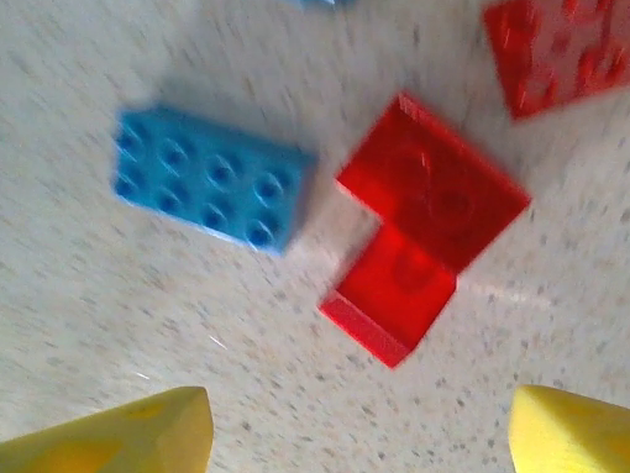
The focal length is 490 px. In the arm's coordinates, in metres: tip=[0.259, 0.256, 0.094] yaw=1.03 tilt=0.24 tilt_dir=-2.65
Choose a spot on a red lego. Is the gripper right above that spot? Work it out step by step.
Red lego: pixel (618, 22)
Spot straight below the gripper: (399, 279)
Offset right in the image ≈ 0.051 m
Offset up in the image ≈ 0.072 m
Image right, in the arm's axes = (cos(yaw), sin(yaw)) = (cos(1.03), sin(1.03)) = (0.515, 0.857)
Image up, in the arm's axes = (-sin(yaw), cos(yaw)) = (-0.857, 0.515)
Move = offset right × image right + offset up × image up = 0.051 × (0.515, 0.857) + 0.072 × (-0.857, 0.515) = (-0.035, 0.081) m
Target = tip + move = (0.259, 0.256) + (-0.035, 0.081) = (0.224, 0.337) m
Distance to move = √((-0.035)² + 0.081²) = 0.088 m
Lined up (within 0.02 m)? 0.088 ≥ 0.02, so no
